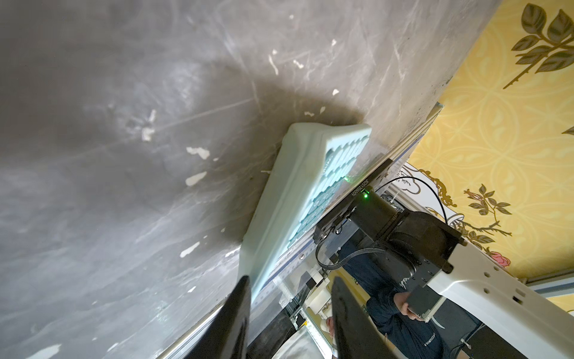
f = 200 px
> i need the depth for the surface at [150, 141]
71 mm.
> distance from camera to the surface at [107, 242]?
83 mm.
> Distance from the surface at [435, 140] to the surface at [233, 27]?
602 mm.
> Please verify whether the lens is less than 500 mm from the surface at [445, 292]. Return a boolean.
True
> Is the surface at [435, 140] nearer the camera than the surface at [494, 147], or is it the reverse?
The surface at [494, 147].
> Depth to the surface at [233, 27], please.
67 mm.
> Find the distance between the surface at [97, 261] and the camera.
85 mm.
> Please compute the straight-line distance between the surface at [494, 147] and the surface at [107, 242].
630 mm.
